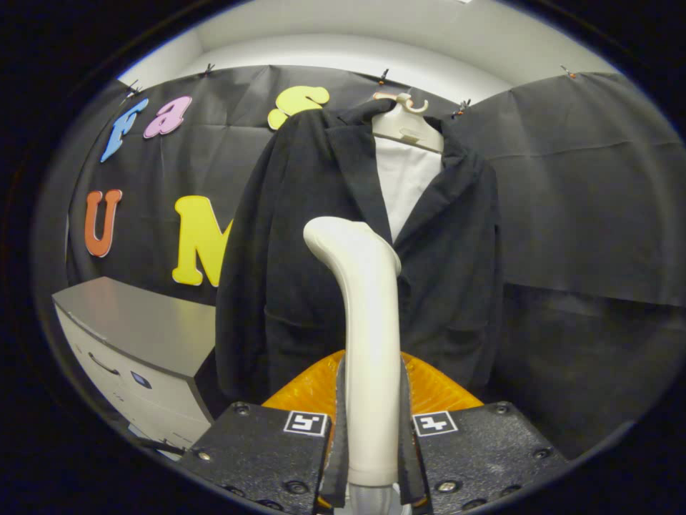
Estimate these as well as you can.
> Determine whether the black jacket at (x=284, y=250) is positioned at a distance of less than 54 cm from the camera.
Yes
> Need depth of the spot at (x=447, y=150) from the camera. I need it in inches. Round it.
11
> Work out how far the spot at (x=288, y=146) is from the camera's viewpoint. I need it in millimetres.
269
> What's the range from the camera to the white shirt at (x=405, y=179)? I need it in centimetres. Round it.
28
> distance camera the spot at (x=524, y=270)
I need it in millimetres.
367
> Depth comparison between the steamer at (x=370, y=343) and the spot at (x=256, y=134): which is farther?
spot at (x=256, y=134)
